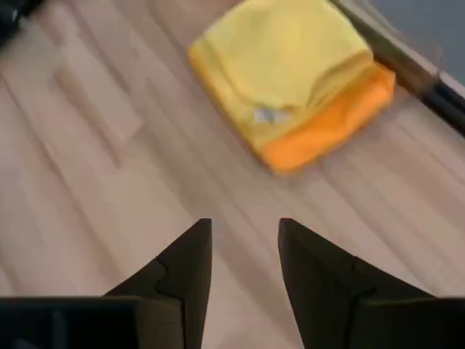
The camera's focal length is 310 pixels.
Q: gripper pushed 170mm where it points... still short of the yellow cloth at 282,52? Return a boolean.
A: true
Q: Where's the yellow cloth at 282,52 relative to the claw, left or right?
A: Right, that's it.
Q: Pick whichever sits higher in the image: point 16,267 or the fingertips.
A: The fingertips are higher in the image.
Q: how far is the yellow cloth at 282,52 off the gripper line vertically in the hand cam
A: Offset is 62mm up.
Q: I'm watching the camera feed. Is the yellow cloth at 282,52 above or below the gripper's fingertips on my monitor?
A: In the image, the yellow cloth at 282,52 is above the gripper's fingertips.
